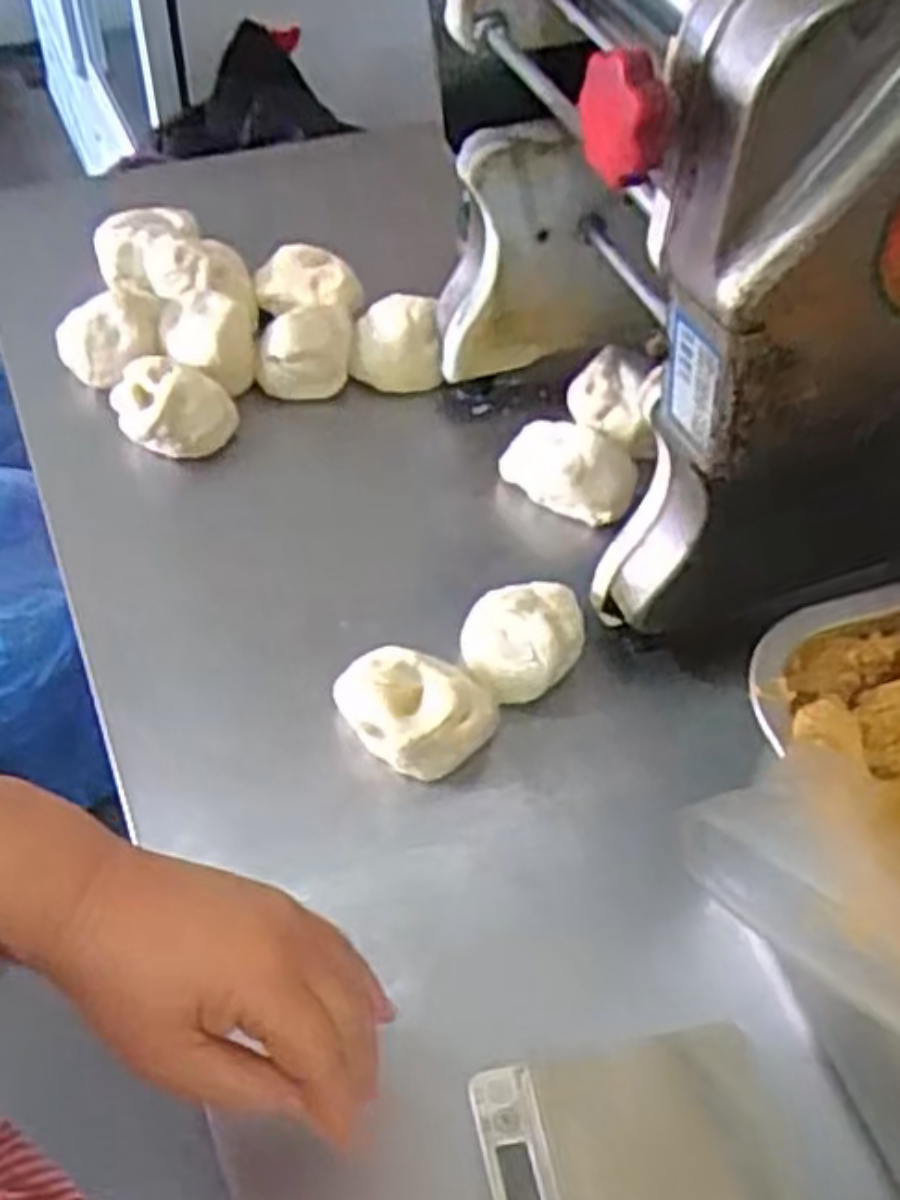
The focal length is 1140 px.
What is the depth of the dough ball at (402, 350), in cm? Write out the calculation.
Opposite edges: (396, 293), (396, 396)
Real span ≈ 7.1 cm
Span in the image = 396 - 293 = 103 px
Depth = focal length × real span / span in the image = 1140 × 7.1 / 103 = 78.6 cm
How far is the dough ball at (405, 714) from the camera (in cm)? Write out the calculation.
Opposite edges: (361, 655), (468, 761)
Real span ≈ 8.1 cm
Span in the image = √((468 - 361)² + (761 - 655)²) = 151 px
Depth = focal length × real span / span in the image = 1140 × 8.1 / 151 = 61.2 cm
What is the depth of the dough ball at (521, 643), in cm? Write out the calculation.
Opposite edges: (458, 640), (585, 640)
Real span ≈ 7.1 cm
Span in the image = 585 - 458 = 127 px
Depth = focal length × real span / span in the image = 1140 × 7.1 / 127 = 63.7 cm
